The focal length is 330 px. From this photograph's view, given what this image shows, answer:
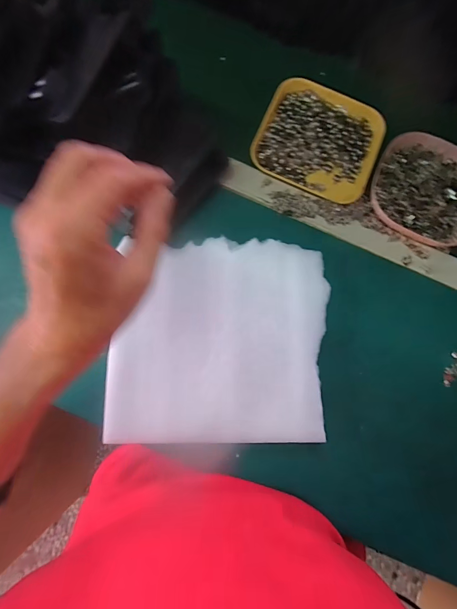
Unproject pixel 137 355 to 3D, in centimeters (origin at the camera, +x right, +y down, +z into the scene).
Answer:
(-9.4, 5.3, 33.9)

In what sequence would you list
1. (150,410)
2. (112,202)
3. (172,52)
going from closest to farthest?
(112,202)
(150,410)
(172,52)

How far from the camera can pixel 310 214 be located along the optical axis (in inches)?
15.46

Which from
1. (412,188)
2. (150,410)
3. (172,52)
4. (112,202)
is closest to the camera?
(112,202)

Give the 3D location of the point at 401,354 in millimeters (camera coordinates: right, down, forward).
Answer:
(199, 57, 377)

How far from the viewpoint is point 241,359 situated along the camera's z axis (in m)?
0.355

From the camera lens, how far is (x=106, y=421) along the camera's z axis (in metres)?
0.325

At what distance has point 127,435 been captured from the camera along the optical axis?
323 millimetres

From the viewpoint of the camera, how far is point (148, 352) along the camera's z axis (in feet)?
1.121

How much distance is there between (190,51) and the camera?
0.467m

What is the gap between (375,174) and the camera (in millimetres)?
396

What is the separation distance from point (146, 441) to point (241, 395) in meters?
0.106

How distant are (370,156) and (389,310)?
0.200 meters

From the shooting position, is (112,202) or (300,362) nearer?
(112,202)

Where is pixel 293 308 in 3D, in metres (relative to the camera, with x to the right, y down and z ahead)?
(0.072, 0.004, 0.363)

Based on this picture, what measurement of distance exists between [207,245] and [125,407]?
193 mm

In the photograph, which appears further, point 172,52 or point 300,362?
point 172,52

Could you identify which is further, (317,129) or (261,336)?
(317,129)

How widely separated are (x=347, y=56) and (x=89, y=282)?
48.5cm

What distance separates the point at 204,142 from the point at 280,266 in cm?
15.6

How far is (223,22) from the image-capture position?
450 millimetres

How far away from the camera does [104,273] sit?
6.75 inches

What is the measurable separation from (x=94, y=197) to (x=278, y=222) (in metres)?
0.267
